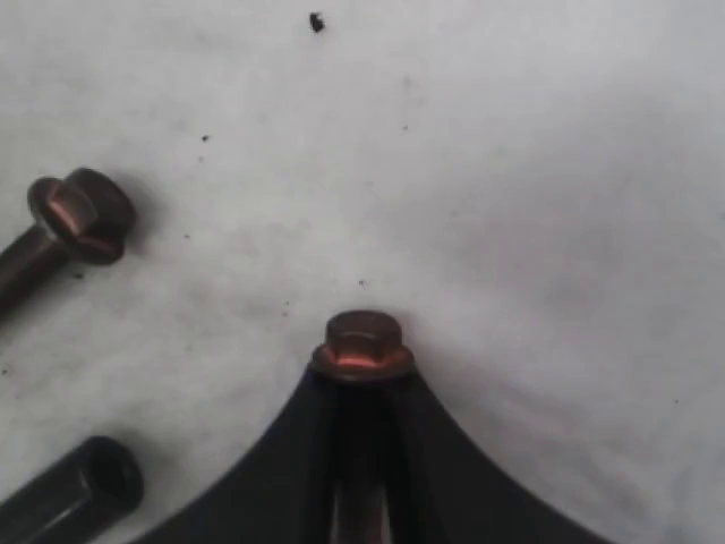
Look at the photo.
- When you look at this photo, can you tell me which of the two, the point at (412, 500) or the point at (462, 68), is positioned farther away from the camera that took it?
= point at (462, 68)
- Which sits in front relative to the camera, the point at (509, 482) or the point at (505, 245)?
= point at (509, 482)
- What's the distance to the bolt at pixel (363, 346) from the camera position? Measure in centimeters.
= 10.7
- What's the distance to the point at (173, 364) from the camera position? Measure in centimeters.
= 12.4
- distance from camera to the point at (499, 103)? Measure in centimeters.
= 11.8
